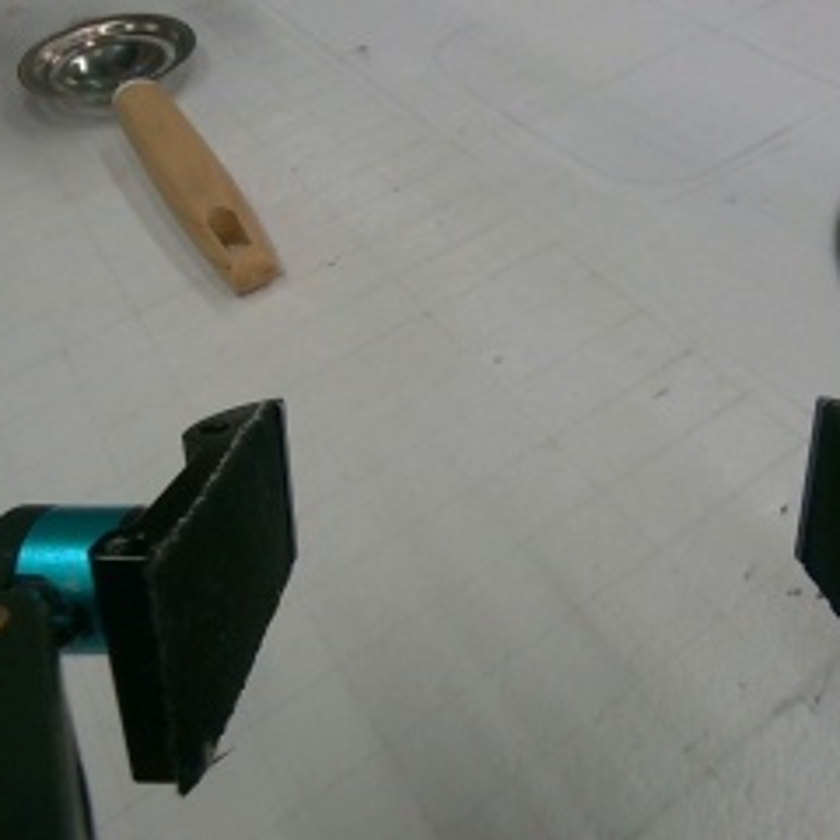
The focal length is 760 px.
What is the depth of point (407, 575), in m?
0.172
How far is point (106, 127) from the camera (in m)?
0.310
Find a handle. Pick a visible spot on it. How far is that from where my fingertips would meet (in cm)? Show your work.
Where the fingertips would meet: at (528, 463), depth ≈ 11.2 cm
Handle: at (208, 204), depth ≈ 24.1 cm
Forward = object depth − fingertip depth = 24.1 − 11.2 = 12.9 cm
Right of the fingertips ≈ -9.1 cm
Down from the fingertips ≈ -7.5 cm
Distance = √(forward² + right² + down²) = √(12.9² + (-9.1)² + (-7.5)²) = 17.5 cm
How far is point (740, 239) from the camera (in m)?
0.230
